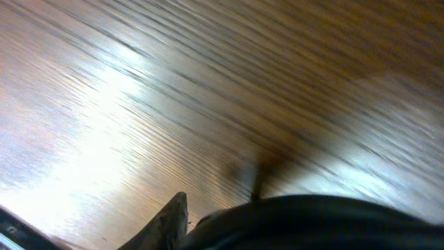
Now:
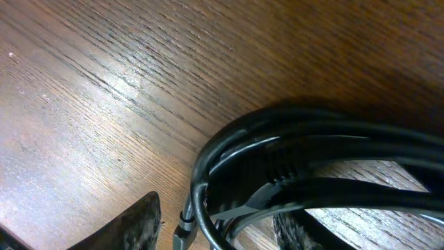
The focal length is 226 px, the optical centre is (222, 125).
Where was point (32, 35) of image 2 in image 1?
out of view
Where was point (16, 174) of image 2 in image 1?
out of view
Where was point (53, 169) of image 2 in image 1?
[22, 135]
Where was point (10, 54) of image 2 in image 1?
out of view
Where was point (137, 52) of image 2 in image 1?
out of view
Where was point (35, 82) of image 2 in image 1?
out of view
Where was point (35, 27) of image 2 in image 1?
out of view
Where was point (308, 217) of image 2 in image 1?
on the gripper
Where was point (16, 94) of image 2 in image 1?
out of view
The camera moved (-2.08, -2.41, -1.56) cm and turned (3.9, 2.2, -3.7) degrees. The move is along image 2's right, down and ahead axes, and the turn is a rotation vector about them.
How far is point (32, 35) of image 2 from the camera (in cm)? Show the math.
Same point in image 1: out of view, so can't triangulate
Estimated depth: about 11.0 cm
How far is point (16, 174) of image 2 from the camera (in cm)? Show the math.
Same point in image 1: out of view, so can't triangulate
Estimated depth: about 19.6 cm
